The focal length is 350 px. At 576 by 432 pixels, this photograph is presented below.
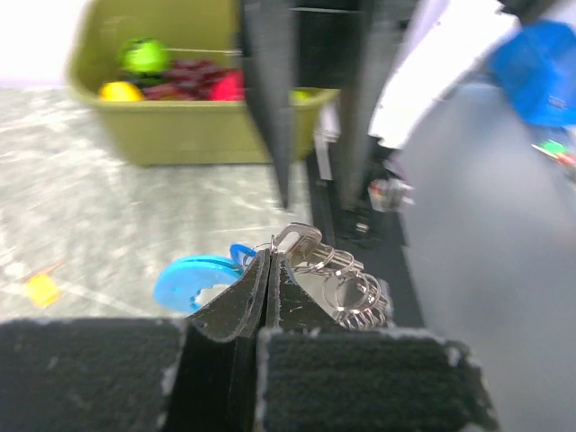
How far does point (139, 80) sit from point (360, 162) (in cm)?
57.0

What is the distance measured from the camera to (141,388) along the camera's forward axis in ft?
0.100

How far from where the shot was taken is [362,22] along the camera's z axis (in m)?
0.152

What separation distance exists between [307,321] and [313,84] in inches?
6.19

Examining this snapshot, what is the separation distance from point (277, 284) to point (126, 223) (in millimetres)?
506

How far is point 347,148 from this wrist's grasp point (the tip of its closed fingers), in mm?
63

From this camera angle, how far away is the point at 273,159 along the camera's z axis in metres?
0.164

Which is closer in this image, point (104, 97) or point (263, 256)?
point (263, 256)

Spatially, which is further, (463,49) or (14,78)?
(14,78)

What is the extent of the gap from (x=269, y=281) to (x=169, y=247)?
459 mm

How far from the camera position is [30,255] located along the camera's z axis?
0.506m

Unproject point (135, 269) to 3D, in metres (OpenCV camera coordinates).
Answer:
(-0.221, 0.075, 0.513)

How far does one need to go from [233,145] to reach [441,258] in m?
0.384

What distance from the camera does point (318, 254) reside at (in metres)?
0.177

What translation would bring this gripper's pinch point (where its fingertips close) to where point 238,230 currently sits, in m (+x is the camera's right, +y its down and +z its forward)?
(-0.072, 0.002, 0.413)

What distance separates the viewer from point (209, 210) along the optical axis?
0.575 m

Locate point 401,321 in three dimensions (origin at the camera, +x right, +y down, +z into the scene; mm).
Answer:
(168, 151, 513)

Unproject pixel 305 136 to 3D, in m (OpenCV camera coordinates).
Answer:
(0.030, -0.132, 0.567)

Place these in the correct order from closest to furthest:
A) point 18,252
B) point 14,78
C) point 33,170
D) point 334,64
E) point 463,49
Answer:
point 334,64, point 463,49, point 18,252, point 33,170, point 14,78

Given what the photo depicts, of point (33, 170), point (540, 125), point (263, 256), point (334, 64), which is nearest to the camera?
point (263, 256)

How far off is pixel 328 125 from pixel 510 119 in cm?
41.7

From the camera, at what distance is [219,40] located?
2.178ft

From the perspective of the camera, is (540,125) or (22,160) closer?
(22,160)

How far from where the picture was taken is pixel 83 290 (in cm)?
49.0

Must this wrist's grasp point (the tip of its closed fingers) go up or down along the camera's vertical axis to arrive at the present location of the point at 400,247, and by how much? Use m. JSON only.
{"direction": "down", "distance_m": 0.029}

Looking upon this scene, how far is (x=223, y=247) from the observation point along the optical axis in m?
0.545

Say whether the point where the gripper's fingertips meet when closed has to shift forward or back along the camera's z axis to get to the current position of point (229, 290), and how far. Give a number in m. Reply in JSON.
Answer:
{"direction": "back", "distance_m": 0.048}
